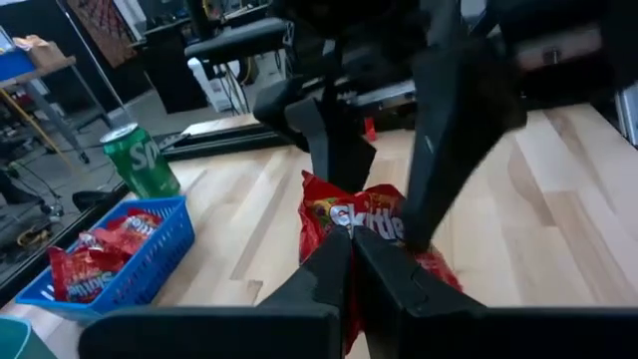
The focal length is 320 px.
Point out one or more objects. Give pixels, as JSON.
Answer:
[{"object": "red packet", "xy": [351, 221]}]

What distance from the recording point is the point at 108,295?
0.287 m

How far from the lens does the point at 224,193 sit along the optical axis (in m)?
0.481

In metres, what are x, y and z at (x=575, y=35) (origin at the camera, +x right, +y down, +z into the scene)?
(0.090, -0.052, 0.114)

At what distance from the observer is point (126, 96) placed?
4.739 metres

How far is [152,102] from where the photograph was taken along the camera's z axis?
507.8 centimetres

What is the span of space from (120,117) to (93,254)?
5.175 metres

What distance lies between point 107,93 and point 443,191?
5294mm

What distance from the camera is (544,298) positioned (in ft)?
0.752

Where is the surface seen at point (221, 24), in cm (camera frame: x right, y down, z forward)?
(-29.5, -46.6, 94.4)

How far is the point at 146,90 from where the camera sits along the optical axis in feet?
16.353

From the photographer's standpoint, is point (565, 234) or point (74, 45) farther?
point (74, 45)

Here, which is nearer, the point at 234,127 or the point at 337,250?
the point at 337,250

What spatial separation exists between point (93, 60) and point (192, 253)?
4975 millimetres

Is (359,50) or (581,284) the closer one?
(359,50)

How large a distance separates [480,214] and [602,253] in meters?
0.093

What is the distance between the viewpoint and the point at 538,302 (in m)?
0.228

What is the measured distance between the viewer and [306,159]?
49.9 cm
